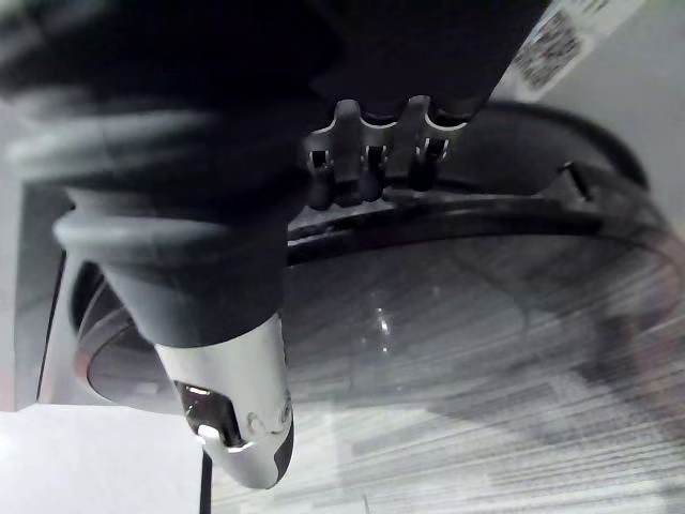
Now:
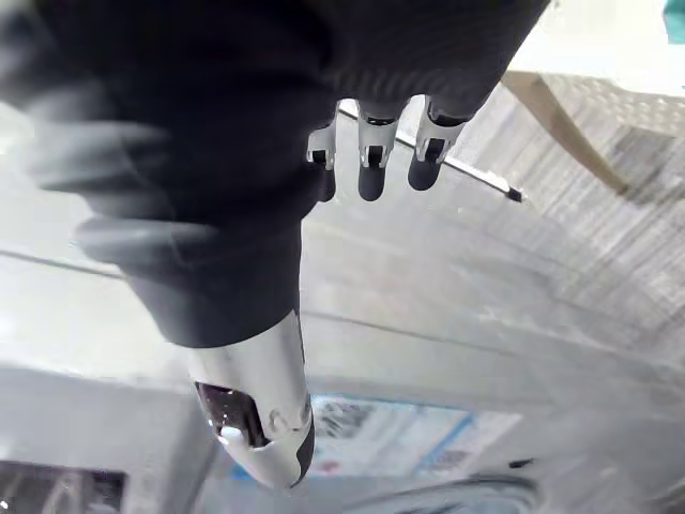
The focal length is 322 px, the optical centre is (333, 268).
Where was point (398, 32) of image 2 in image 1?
on the gripper
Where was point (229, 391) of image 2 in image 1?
on the gripper
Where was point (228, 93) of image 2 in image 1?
on the gripper
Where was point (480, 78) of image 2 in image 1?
on the gripper
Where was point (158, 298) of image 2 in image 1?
on the gripper
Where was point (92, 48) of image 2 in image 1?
on the gripper
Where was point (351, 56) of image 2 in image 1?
on the gripper
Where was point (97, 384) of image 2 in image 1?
out of view
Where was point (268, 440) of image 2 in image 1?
on the gripper
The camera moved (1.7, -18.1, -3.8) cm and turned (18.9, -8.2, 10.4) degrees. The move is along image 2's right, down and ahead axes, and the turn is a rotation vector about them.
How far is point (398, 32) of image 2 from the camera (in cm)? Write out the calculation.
In image 1: it moves with the camera, so can't triangulate
Depth ≈ 6.3 cm
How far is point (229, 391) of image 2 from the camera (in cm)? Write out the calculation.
In image 1: it moves with the camera, so can't triangulate
Depth ≈ 7.1 cm
